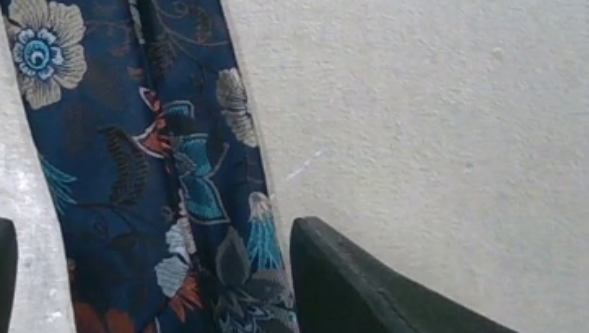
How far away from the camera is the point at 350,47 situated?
0.168 m

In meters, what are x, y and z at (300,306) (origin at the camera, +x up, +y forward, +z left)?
(-0.028, 0.144, -0.001)

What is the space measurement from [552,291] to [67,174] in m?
0.117

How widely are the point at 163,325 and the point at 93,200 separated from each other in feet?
0.111

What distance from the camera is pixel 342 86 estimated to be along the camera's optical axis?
0.554 ft

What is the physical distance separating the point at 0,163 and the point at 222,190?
0.056 meters

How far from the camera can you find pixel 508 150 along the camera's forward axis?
0.570ft

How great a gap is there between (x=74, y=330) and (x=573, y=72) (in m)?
0.134

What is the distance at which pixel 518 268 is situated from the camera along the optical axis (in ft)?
0.585

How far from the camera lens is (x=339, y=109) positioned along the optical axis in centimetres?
17.0

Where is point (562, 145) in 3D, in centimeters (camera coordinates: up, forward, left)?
(0.5, 17.4, -5.9)

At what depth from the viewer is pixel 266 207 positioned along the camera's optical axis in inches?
6.61

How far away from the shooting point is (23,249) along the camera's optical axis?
6.71 inches

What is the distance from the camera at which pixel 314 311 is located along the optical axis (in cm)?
13.0

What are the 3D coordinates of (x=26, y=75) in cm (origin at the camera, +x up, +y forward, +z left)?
(2.1, 15.7, 6.2)

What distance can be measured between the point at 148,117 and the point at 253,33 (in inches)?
1.24

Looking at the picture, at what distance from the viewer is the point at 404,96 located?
0.170m

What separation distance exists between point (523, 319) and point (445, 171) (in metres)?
0.040
